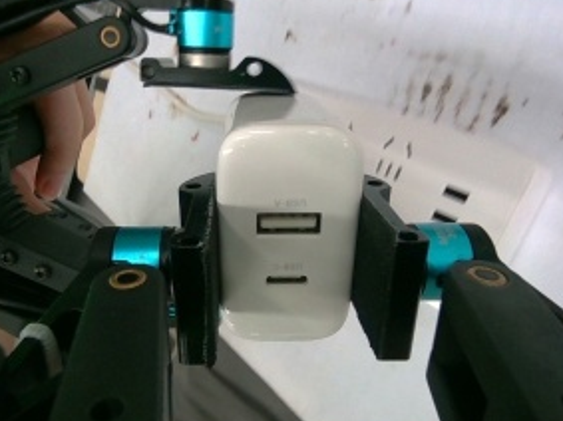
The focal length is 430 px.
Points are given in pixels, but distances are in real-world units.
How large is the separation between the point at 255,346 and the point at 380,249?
0.281m

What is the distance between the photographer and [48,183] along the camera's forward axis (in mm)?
173

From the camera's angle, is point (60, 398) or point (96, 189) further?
point (96, 189)

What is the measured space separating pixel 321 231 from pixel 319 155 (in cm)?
1.8

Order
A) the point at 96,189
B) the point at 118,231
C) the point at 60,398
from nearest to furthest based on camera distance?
the point at 60,398 → the point at 118,231 → the point at 96,189

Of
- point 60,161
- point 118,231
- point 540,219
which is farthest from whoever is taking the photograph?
point 540,219

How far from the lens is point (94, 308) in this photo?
0.063m

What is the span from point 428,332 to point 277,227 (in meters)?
0.195

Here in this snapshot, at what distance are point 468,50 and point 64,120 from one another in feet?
0.735

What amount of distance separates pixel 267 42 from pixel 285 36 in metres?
0.020

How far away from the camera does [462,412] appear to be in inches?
2.80

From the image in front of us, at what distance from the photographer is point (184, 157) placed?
0.435m

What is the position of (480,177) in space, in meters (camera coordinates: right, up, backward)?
(0.097, 0.016, -0.223)

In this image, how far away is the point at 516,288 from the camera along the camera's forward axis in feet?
0.239

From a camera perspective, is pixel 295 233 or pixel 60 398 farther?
pixel 295 233

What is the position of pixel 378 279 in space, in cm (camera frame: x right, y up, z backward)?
(2.0, -1.4, -9.2)

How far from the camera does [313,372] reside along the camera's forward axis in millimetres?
312

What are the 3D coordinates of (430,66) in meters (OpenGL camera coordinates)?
(0.091, 0.089, -0.275)

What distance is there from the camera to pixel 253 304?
110 millimetres

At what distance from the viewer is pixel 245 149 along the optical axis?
0.303ft

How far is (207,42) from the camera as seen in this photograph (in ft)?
0.356

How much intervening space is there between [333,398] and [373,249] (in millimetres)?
236

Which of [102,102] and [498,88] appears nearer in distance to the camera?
[498,88]
